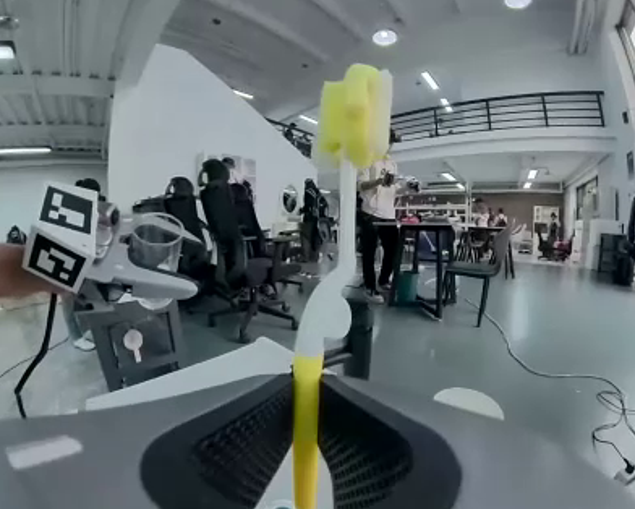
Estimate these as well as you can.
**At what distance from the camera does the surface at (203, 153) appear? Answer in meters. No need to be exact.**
Looks like 3.3 m.

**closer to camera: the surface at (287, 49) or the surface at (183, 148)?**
The surface at (183, 148), it seems.

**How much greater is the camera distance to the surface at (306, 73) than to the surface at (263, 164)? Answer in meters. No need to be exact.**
2.5 m farther.

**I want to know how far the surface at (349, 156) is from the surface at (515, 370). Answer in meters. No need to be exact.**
It's about 1.5 m.

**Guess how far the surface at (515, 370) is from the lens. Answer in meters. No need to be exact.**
It's 1.0 m away.

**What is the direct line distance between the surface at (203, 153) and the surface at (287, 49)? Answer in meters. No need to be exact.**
4.9 m or so.

